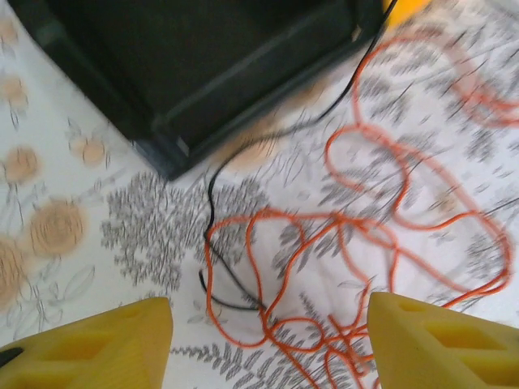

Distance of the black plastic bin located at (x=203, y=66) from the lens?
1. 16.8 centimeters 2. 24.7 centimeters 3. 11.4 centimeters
1.
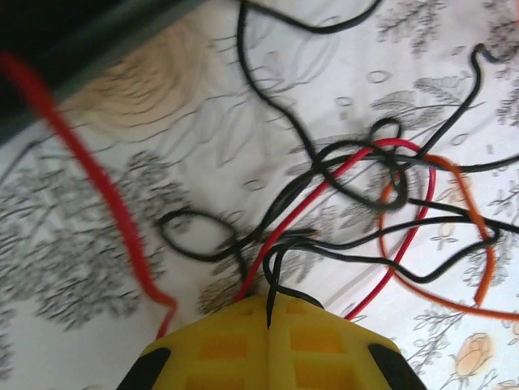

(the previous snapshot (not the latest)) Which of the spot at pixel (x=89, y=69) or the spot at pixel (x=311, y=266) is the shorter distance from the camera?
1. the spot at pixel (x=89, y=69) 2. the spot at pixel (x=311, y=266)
1.
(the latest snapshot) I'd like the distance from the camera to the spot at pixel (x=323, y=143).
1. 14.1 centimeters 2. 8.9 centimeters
2.
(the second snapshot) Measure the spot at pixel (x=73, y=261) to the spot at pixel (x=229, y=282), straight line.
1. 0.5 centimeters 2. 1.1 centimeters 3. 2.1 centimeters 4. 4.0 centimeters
4.
